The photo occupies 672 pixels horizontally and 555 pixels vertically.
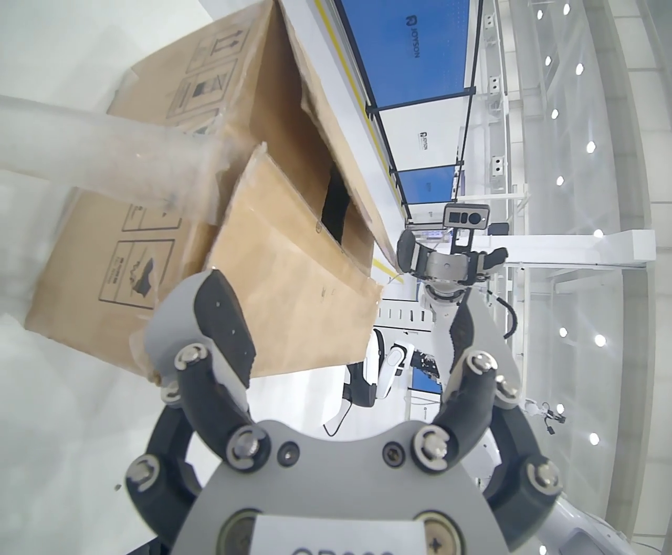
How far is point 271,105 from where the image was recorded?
0.160 meters

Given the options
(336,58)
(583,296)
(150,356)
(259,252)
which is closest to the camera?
(150,356)

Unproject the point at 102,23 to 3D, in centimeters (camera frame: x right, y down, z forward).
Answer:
(-20.6, -21.9, 18.5)

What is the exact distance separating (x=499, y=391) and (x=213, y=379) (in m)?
0.090

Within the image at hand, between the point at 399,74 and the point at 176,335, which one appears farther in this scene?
the point at 399,74

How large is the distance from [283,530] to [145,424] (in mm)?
288

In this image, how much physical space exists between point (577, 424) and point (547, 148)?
19.778 feet

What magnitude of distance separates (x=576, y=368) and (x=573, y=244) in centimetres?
269.9

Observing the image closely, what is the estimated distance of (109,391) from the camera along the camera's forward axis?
0.691 feet

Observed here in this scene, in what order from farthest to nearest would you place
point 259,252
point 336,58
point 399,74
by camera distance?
1. point 399,74
2. point 336,58
3. point 259,252

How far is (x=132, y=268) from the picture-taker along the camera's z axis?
12.2 centimetres

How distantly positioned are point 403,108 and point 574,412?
6532 mm

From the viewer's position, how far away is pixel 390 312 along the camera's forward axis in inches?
125.37

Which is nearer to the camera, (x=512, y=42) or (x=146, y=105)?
(x=146, y=105)

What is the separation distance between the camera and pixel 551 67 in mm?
5074

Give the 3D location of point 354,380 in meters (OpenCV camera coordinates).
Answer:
(0.118, 0.901, 2.182)

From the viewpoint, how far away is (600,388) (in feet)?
14.031

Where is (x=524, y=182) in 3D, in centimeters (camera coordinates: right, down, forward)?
(429.1, -223.6, 567.1)

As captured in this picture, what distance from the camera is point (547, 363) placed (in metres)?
5.485

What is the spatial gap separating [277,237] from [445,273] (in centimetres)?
27.5

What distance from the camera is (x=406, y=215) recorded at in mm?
5104

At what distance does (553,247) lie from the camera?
4448 mm

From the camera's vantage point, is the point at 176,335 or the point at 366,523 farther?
the point at 176,335
